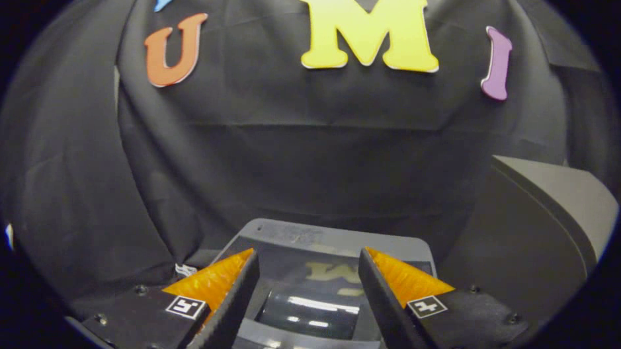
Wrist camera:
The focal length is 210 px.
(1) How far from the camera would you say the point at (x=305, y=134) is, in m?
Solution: ~0.593 meters
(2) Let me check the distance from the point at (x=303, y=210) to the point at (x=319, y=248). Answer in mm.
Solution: ~385 millimeters
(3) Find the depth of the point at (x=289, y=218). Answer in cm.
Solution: ~75.8 centimeters
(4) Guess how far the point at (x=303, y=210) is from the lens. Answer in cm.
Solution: ~72.6 centimeters
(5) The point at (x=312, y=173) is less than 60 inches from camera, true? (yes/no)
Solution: Yes
